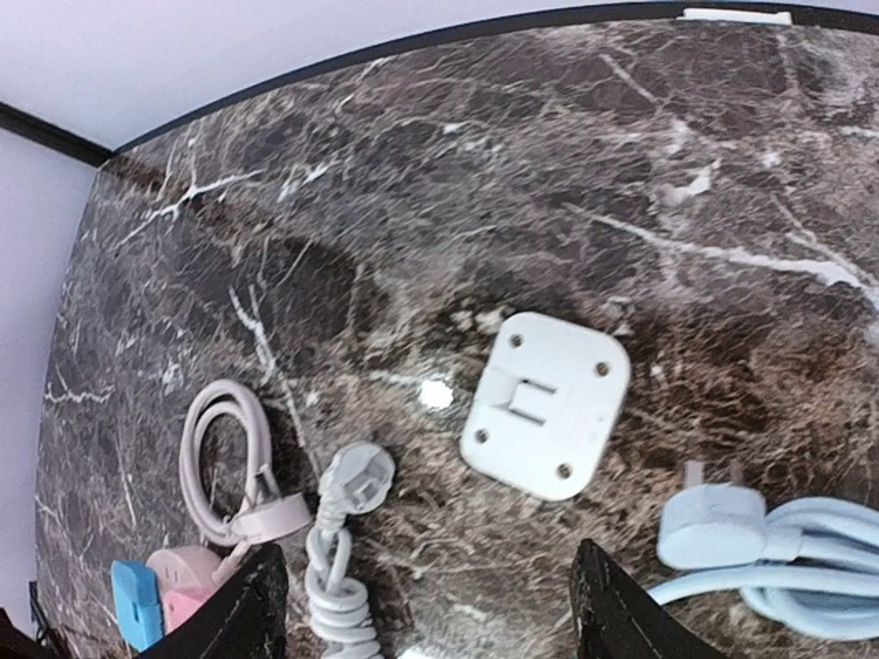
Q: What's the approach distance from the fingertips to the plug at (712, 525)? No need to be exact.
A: 2 cm
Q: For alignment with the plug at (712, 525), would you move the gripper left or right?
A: Right
